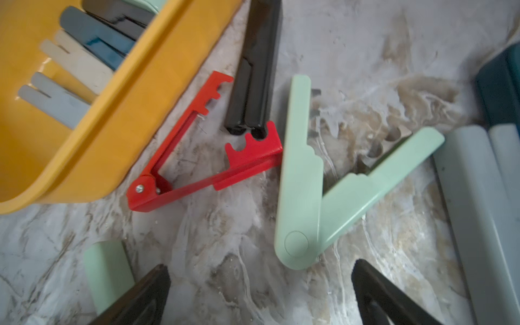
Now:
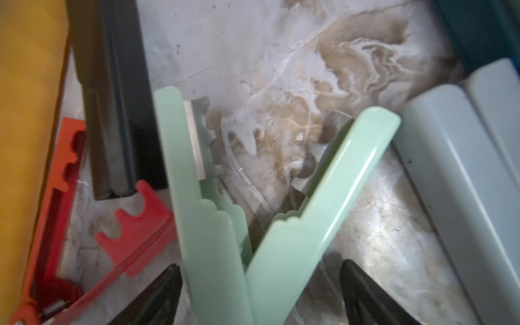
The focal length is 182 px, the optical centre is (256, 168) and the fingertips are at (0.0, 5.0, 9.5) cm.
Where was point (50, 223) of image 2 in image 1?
[179, 132]
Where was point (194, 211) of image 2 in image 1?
[299, 150]
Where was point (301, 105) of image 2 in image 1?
[376, 117]
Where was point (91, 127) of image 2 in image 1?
[239, 82]
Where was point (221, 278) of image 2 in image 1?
[307, 194]
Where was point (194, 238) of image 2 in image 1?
[296, 165]
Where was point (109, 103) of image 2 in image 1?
[259, 73]
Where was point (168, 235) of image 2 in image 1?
[261, 167]
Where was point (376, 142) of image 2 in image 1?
[426, 148]
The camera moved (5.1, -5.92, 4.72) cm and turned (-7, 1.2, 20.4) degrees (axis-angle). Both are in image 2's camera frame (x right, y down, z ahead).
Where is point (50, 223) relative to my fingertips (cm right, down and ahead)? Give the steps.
Same point in image 1: (179, 132)
Lens distortion: small
With the camera's turn undone = (179, 132) rotated by (7, -1.2, -20.4) degrees = (161, 139)
Disparity in x = 161 - 50 = 111 px
Pixels from centre = 161 - 256 = -95 px
Depth = (focal length · move right - pixels from centre · move ahead) / disparity = (182 · 5.1 - (-95) · 4.72) / 111 = (928.2 - (-448.4)) / 111 = 1376.6 / 111 = 12.4 cm
Right of the camera ≈ -14.1 cm
Down from the camera ≈ 3.5 cm
Offset = (right, down, depth) - fingertips = (-14.1, 3.5, 12.4) - (0.0, 5.0, 9.5) = (-14.1, -1.5, 2.9) cm
Between the fingers? no
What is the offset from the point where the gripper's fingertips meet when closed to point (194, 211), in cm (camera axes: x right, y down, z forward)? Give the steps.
Same point in image 1: (299, 150)
Lens distortion: small
With the camera's turn undone = (299, 150) rotated by (7, -1.2, -20.4) degrees = (283, 114)
Disparity in y = 114 - 211 = -97 px
Pixels from centre = 114 - 168 = -54 px
Depth = (focal length · move down - pixels from centre · move ahead) / disparity = (182 · (-5.92) - (-54) · 4.72) / (-97) = (-1077.44 - (-254.88)) / (-97) = -822.56 / (-97) = 8.5 cm
Right of the camera = (x - centre x) · depth / focal length = (194 - 256) · 8.5 / 182 = -2.9 cm
Down from the camera = (y - centre y) · depth / focal length = (211 - 168) · 8.5 / 182 = 2.0 cm
Offset = (right, down, depth) - fingertips = (-2.9, 2.0, 8.5) - (0.0, 5.0, 9.5) = (-2.9, -3.0, -1.0) cm
Between the fingers? no
